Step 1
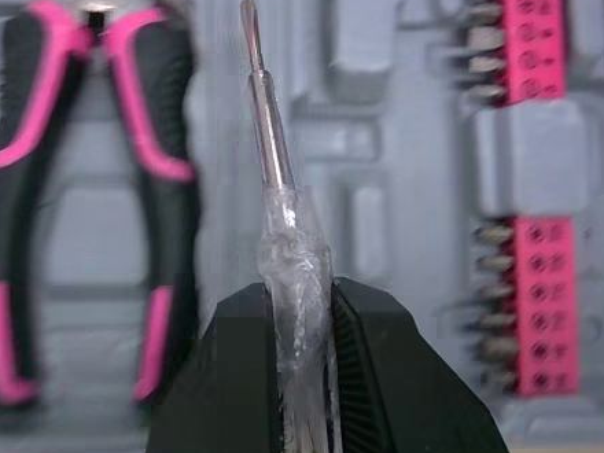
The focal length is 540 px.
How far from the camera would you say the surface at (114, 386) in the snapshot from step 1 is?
13.5 centimetres

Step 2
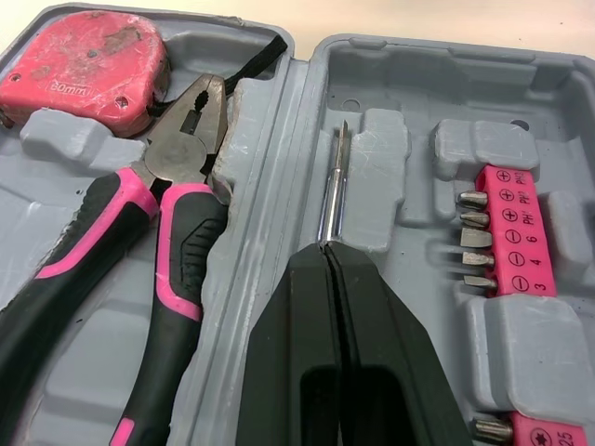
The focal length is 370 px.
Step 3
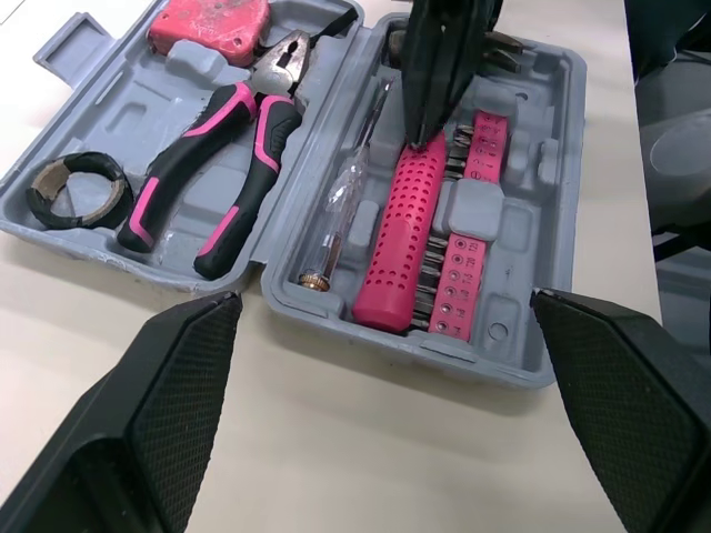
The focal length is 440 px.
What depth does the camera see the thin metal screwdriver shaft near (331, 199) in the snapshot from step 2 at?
12.1 centimetres

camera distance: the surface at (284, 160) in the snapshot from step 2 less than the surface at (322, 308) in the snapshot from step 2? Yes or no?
No

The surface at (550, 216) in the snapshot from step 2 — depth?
11.6 centimetres

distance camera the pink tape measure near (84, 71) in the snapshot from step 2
14.4 centimetres

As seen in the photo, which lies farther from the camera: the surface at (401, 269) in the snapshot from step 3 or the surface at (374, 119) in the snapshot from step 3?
The surface at (374, 119) in the snapshot from step 3

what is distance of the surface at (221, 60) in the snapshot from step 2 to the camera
17.0 centimetres

